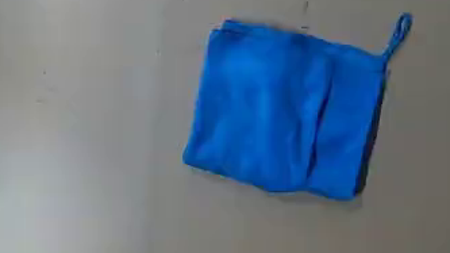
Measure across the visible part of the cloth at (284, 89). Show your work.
Real span ≈ 17.3 cm
Edges: (202, 71), (380, 112)
Span in the image = √((380 − 202)² + (112 − 71)²) = 183 px
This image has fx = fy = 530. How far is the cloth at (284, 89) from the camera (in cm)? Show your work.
Distance from the camera = focal length × real span / span in the image = 530 × 17.3 / 183 = 50.1 cm
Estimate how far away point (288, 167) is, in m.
0.50
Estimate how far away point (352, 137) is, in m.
0.49
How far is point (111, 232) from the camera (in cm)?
53.0
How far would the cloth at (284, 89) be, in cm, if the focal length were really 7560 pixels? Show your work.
Distance from the camera = focal length × real span / span in the image = 7560 × 17.3 / 183 = 714.7 cm
